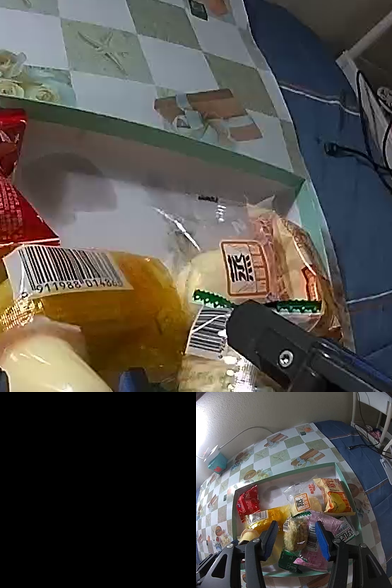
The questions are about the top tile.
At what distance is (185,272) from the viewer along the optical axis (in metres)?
0.226

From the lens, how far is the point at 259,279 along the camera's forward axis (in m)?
0.219

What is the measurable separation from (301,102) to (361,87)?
214 millimetres

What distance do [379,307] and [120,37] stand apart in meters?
0.324

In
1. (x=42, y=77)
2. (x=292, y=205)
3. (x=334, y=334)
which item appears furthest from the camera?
(x=292, y=205)

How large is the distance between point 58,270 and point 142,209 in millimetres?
106

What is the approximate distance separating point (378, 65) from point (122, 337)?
69.9cm

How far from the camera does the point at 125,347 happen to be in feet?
0.552

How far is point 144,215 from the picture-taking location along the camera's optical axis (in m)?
0.258

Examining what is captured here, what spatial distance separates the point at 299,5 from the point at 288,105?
9.51 inches

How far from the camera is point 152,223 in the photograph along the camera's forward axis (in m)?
0.259

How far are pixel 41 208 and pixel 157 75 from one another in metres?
0.158

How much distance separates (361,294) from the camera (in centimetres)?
36.5

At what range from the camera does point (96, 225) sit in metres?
0.235

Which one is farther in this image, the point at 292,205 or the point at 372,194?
the point at 372,194

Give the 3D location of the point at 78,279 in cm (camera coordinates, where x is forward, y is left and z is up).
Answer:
(16.0, 4.5, -3.2)

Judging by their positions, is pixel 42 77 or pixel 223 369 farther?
pixel 42 77

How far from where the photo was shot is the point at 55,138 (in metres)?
0.238

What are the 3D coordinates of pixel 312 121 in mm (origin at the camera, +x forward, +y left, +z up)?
(444, -125, 80)

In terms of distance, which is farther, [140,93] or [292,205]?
[292,205]

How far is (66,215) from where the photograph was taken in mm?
227

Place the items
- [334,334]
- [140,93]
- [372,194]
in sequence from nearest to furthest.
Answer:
1. [334,334]
2. [140,93]
3. [372,194]

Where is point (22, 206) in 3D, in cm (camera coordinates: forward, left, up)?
(17.6, 7.4, -0.4)
